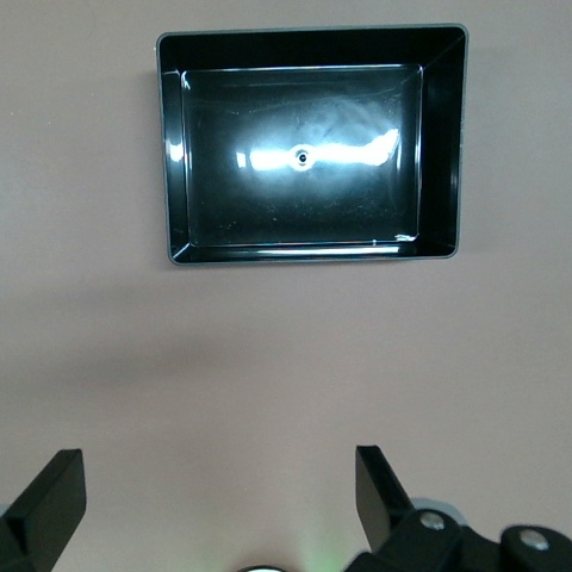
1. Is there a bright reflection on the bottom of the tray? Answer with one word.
Yes
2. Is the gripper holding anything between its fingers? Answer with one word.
No
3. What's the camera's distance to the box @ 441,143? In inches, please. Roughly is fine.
21 inches.
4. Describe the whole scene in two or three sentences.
A shiny black rectangular tray with raised sides sits on a plain, pale beige-grey surface, with light glaring off its base. Two black gripper fingers reach in from the bottom edge of the view, spread apart, and the right one shows silver screw heads. Part of a dark-rimmed round shape is just visible at the bottom edge between them.
